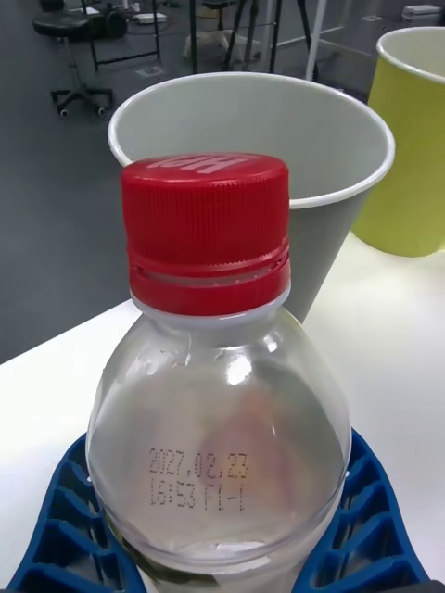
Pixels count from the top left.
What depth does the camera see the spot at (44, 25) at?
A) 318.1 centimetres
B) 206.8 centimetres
B)
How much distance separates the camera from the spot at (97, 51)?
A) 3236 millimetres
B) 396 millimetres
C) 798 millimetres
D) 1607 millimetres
A)
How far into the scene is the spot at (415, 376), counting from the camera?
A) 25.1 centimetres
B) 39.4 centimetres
B)
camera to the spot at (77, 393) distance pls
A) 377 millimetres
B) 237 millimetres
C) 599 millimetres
A)
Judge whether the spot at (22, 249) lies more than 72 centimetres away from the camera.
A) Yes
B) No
A)
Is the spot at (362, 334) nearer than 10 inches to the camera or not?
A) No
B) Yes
A)
